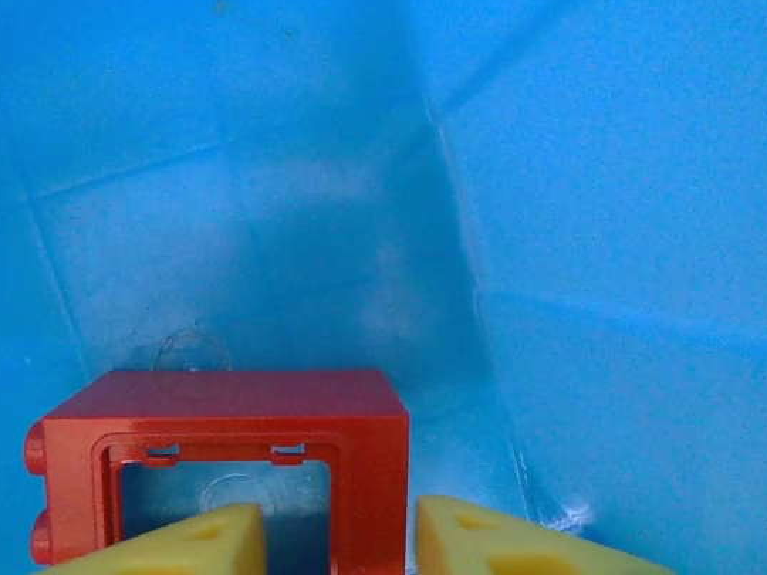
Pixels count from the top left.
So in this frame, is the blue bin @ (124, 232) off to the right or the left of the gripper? left
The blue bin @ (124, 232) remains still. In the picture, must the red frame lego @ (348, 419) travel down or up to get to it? up
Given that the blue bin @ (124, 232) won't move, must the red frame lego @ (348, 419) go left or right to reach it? left
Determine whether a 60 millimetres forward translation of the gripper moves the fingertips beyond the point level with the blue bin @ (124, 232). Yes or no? yes
